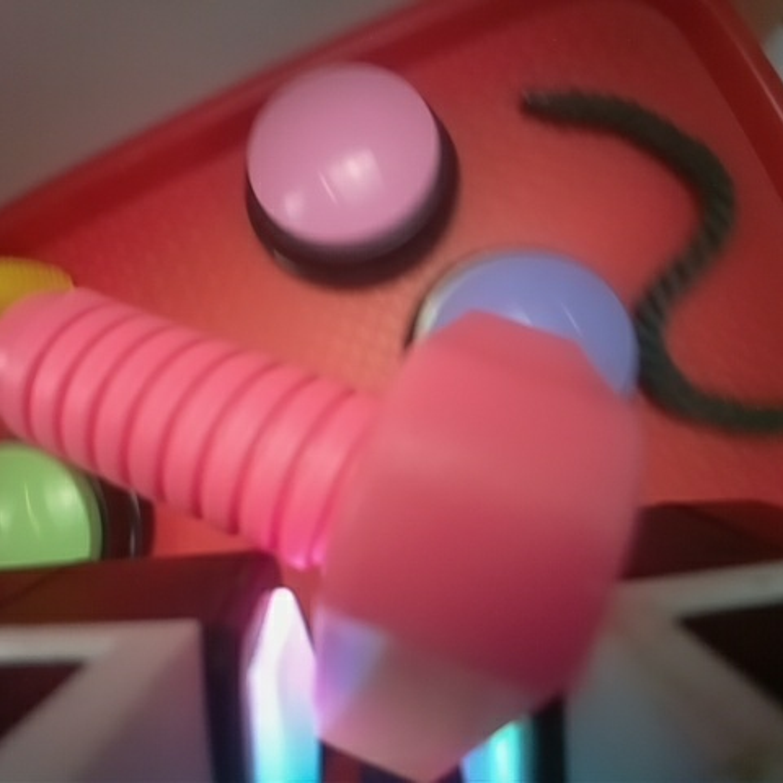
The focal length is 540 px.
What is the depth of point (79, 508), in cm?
20.0
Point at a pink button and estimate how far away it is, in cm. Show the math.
Pixel: (345, 145)
Opposite edges: (247, 158), (441, 158)
Size in the image = 441 − 247 = 194 px
True size ≈ 7.1 cm
Distance from the camera = focal length × true size ÷ size in the image = 540 × 7.1 ÷ 194 = 19.8 cm
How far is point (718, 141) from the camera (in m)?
0.212
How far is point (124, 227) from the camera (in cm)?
23.4
